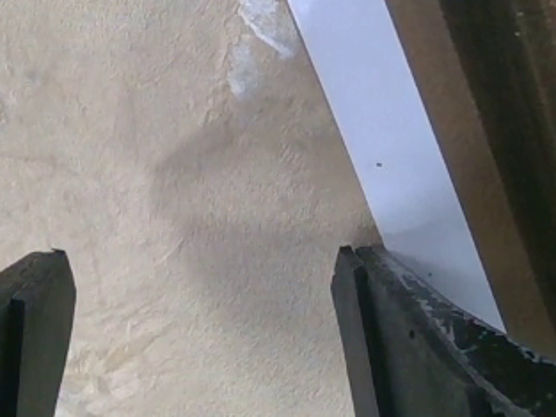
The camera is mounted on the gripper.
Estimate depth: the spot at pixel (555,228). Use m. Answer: roughly 0.131 m
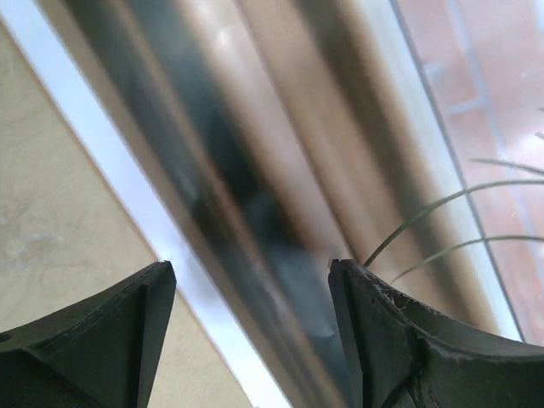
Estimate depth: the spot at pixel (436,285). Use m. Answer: roughly 0.154 m
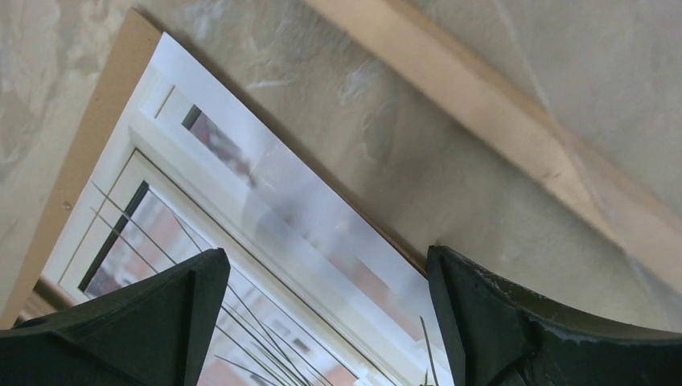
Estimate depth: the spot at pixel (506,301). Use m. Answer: roughly 0.085 m
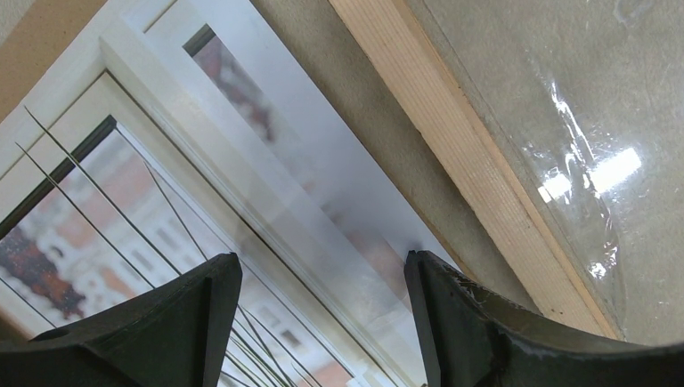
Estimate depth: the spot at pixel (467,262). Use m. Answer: roughly 0.151 m
